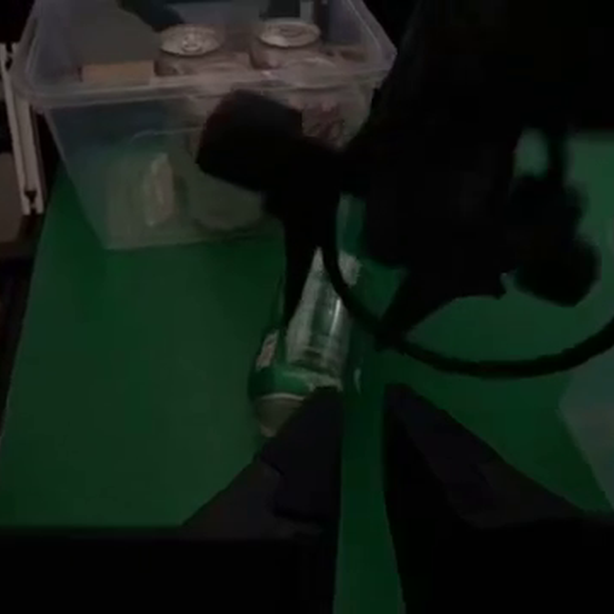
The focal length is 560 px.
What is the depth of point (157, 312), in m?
0.419
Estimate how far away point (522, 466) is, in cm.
33.5
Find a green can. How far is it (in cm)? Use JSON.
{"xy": [301, 357], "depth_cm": 31.1}
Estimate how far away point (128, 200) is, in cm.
42.7
